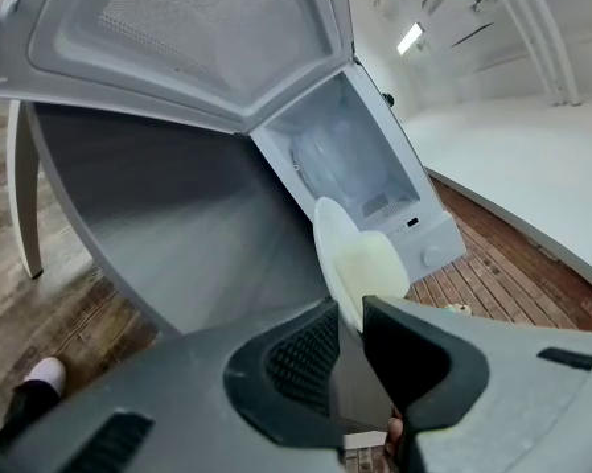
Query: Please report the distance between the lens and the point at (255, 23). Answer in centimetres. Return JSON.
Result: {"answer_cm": 13.4}
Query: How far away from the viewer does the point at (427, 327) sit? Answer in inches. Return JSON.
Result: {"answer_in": 2.6}
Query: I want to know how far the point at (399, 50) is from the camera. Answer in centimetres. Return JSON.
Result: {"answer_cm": 254.1}
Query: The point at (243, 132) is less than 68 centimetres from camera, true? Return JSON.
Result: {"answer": true}
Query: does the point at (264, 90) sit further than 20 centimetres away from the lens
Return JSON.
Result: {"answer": true}
